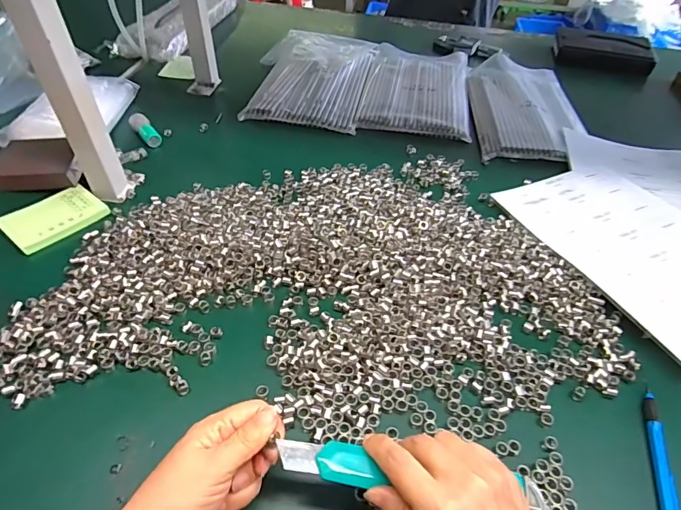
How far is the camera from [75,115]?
49.9 cm

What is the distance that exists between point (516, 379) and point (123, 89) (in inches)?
28.19

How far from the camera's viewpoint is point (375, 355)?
15.82 inches

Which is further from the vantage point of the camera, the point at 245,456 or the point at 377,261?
the point at 377,261

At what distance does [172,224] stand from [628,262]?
51.6 centimetres

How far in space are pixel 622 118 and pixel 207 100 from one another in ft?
2.965

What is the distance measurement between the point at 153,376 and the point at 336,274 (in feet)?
0.636

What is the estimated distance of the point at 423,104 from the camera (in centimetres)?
75.5

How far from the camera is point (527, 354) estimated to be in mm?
409

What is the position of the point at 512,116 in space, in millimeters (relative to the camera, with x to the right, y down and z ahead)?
(291, -234, 733)

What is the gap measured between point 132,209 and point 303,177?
8.42 inches

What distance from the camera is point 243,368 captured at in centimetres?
40.9

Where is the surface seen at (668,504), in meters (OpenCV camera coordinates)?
(0.246, 0.187, 0.319)

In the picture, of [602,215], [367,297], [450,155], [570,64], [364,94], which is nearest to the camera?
[367,297]

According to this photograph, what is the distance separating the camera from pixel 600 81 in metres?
0.982

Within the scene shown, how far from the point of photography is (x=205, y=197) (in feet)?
1.835

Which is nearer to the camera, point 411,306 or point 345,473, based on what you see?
point 345,473

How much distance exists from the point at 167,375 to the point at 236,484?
0.134 meters

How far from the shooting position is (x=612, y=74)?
38.22 inches

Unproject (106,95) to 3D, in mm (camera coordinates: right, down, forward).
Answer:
(-352, -241, 698)

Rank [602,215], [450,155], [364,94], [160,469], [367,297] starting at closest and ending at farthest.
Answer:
1. [160,469]
2. [367,297]
3. [602,215]
4. [450,155]
5. [364,94]

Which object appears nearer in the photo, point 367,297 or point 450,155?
point 367,297

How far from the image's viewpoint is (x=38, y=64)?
457mm
